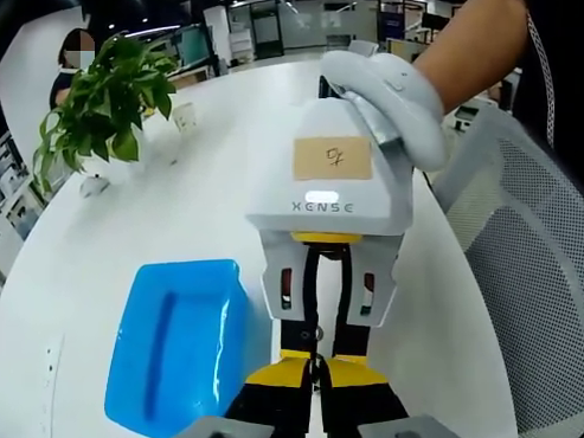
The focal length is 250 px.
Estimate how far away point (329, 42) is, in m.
4.56
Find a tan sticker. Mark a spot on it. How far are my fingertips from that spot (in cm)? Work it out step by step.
Where the fingertips would meet: at (320, 363), depth ~ 11.6 cm
Tan sticker: at (321, 156), depth ~ 7.6 cm
Forward = object depth - fingertip depth = 7.6 - 11.6 = -4.0 cm
Right of the fingertips ~ -0.1 cm
Down from the fingertips ~ -8.7 cm
Total distance = sqrt(forward**2 + right**2 + down**2) = sqrt((-4.0)**2 + (-0.1)**2 + (-8.7)**2) = 9.6 cm
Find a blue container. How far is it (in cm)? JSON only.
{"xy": [175, 372], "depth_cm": 19.8}
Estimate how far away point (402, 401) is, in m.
0.17
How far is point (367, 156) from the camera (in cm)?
7.4
